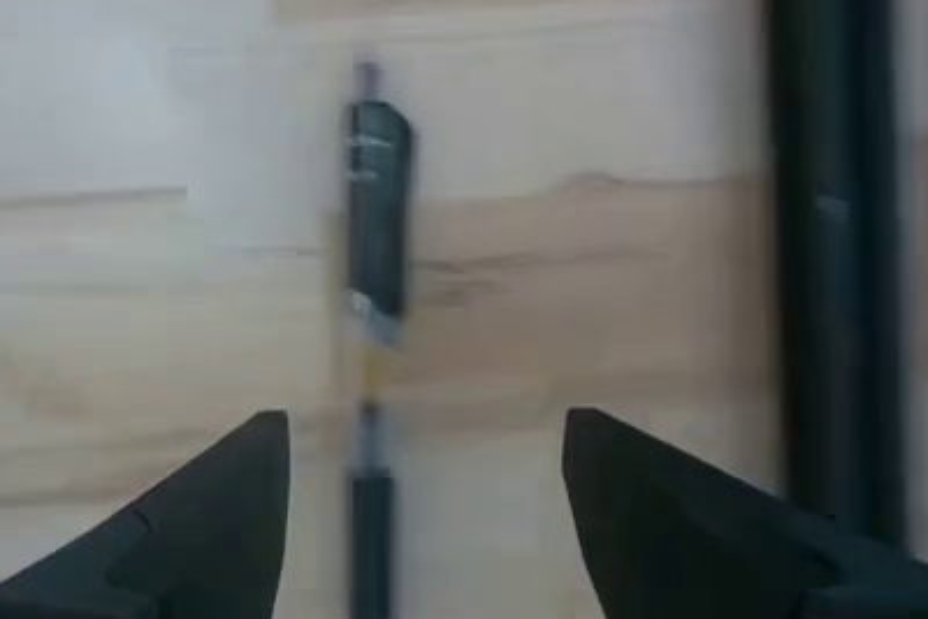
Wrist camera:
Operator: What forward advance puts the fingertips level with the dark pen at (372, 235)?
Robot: Roughly 7 centimetres.
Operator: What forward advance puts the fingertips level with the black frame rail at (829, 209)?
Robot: Roughly 7 centimetres.
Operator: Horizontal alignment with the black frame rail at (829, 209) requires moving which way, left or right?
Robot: Easy: right.
